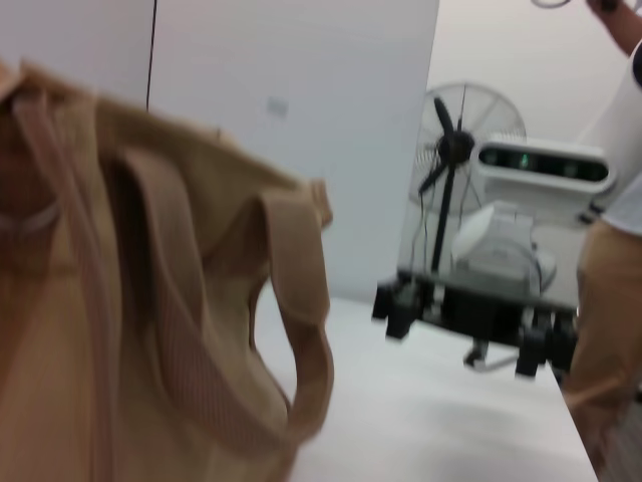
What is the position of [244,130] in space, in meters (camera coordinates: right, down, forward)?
(-0.109, -0.178, 0.955)

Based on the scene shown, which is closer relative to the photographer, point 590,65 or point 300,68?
point 300,68

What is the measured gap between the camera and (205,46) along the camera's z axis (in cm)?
94.1

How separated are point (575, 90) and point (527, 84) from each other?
0.507ft

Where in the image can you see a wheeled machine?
(503,261)

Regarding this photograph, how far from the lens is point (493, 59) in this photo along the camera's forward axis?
2029 millimetres

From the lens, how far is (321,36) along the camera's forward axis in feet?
3.011

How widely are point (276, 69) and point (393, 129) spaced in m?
0.200

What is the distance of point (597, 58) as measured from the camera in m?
1.997

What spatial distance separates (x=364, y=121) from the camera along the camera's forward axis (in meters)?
0.932

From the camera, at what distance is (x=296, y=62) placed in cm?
92.9

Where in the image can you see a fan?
(456, 152)

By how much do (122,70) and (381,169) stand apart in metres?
0.404

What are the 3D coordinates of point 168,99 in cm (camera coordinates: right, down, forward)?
(-22.8, -22.5, 96.0)

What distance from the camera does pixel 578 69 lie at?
200.8cm

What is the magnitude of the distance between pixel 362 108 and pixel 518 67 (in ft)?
4.274

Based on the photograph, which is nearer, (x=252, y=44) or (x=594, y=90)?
(x=252, y=44)

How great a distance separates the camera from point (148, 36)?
0.941 m
